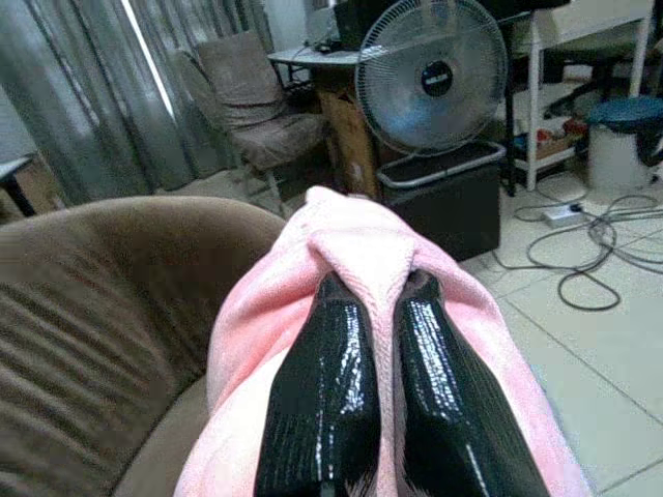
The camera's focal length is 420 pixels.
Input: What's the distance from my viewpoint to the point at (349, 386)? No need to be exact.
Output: Maybe 6 cm.
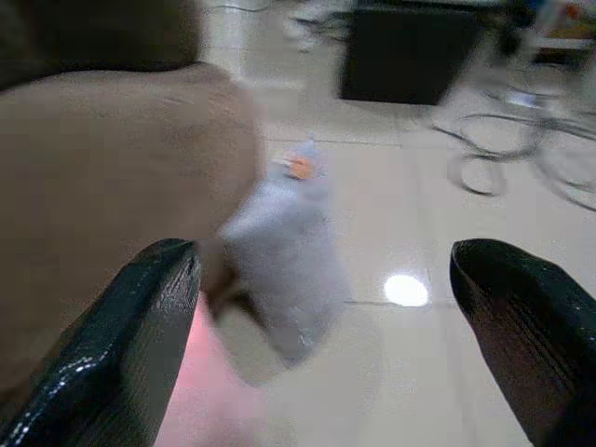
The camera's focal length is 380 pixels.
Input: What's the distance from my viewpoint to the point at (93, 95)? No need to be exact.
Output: Maybe 68 cm.
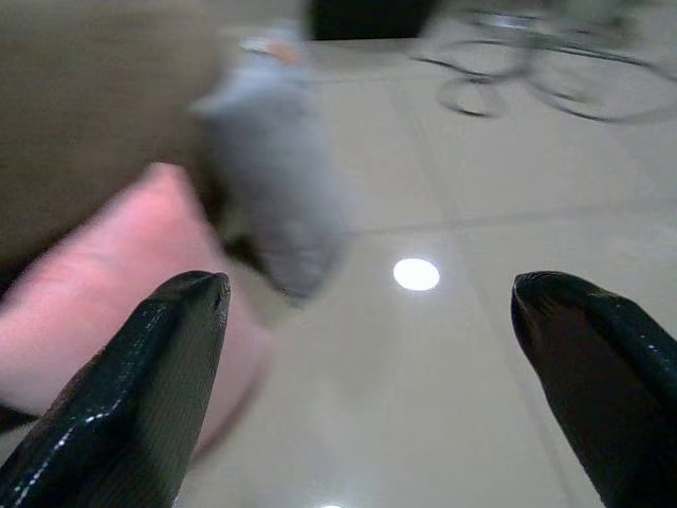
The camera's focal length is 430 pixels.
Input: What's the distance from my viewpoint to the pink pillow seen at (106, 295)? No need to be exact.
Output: Maybe 39 cm.
